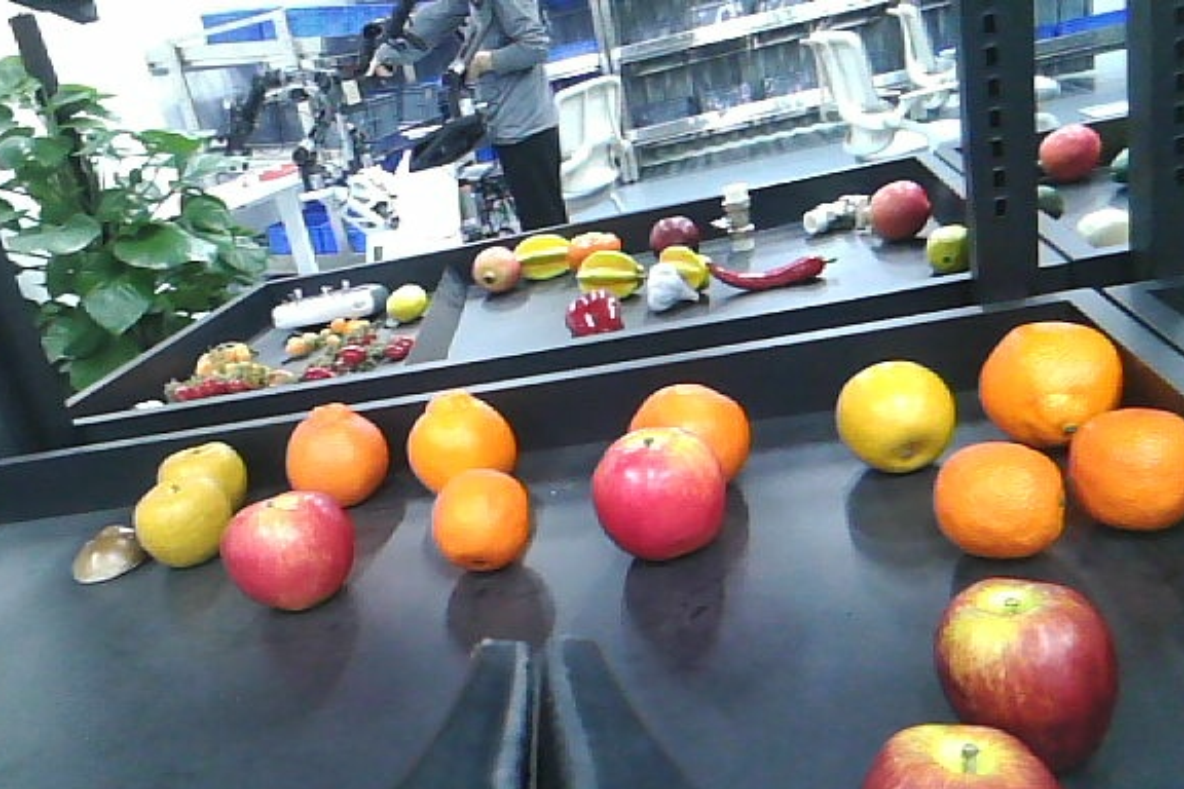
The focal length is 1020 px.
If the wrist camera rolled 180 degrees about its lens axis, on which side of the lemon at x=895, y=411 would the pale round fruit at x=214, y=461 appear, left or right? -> right
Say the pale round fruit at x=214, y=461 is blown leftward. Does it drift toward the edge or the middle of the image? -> the edge
